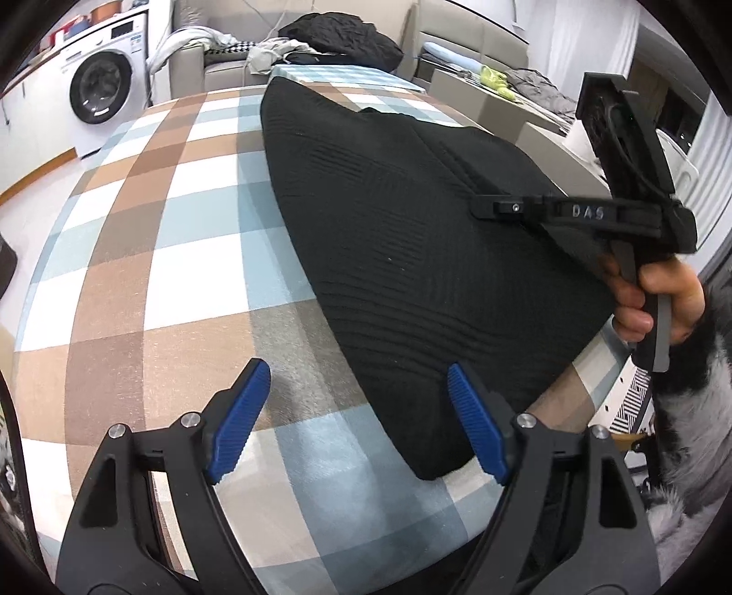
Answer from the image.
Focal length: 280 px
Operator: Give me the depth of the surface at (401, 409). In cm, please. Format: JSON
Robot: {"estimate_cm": 13}
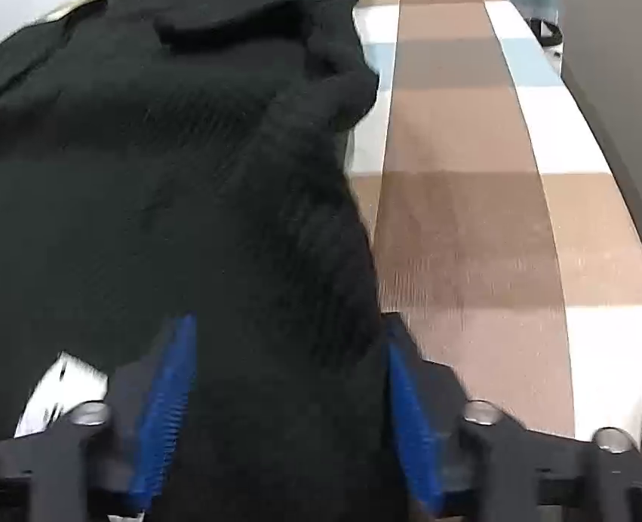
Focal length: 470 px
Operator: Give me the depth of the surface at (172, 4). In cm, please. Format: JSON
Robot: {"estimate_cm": 41}
